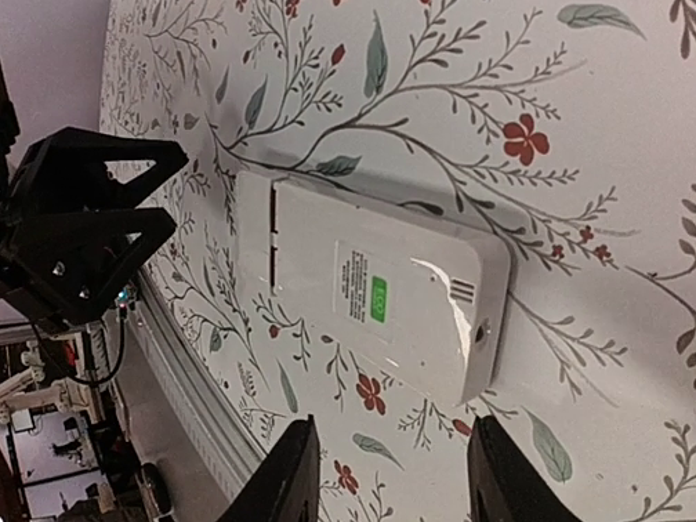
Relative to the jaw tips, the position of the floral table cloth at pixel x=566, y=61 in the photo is higher.
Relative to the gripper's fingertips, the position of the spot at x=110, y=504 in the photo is lower.
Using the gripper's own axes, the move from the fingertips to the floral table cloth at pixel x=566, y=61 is 1.8 inches right, 2.8 inches up and 2.2 inches forward.
